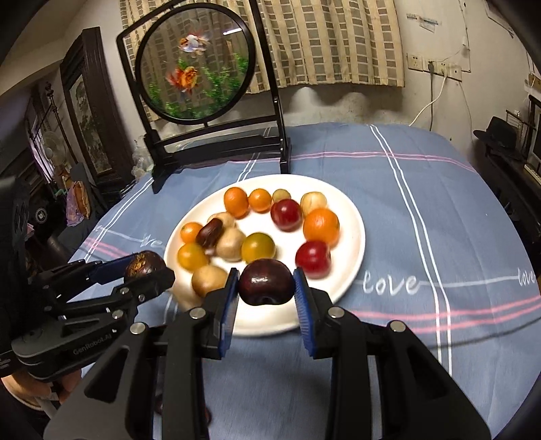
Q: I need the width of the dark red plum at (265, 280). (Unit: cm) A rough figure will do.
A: 3 centimeters
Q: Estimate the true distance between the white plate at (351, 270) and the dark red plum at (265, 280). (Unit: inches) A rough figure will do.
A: 4 inches
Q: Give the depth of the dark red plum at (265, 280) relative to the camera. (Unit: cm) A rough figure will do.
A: 10 centimeters
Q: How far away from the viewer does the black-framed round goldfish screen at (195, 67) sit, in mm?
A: 332 millimeters
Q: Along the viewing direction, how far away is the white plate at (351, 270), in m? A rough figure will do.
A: 0.18 meters
